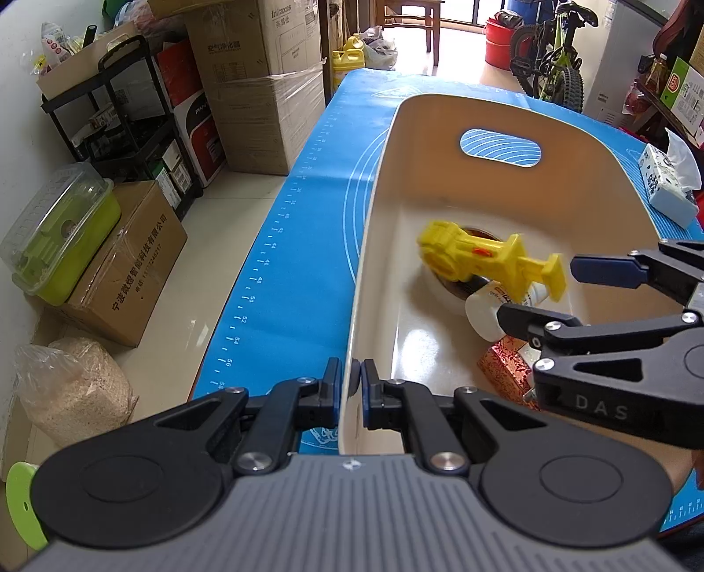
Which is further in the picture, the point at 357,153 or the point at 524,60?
the point at 524,60

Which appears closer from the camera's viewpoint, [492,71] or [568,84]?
[568,84]

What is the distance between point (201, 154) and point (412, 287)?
966mm

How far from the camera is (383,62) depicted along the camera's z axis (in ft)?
4.539

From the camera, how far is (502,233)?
298mm

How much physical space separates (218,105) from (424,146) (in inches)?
33.10

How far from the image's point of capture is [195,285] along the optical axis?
2.633 ft

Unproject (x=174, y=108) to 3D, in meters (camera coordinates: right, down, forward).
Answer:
(-0.519, -0.513, 0.737)

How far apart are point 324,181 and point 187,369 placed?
0.580 m

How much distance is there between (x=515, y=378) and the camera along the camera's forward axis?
18.9 centimetres

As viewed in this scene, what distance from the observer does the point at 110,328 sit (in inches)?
24.03

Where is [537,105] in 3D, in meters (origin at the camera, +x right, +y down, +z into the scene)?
(0.334, -0.331, 0.463)

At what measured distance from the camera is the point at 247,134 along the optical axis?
905 millimetres

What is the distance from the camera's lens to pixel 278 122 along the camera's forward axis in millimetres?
852

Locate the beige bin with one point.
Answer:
(378, 185)

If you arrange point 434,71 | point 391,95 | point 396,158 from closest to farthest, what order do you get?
point 396,158 < point 391,95 < point 434,71

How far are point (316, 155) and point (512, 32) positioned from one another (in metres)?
1.915

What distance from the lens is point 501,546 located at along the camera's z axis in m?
0.033
